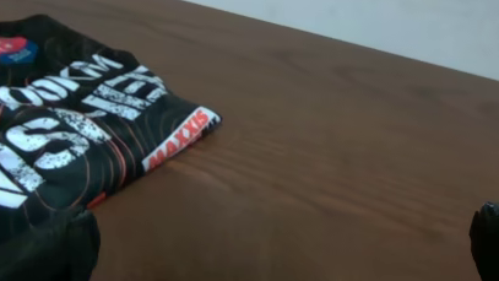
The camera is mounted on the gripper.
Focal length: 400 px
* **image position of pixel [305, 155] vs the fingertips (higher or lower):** higher
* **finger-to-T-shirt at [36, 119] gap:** 268 mm
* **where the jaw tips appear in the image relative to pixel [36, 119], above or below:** below
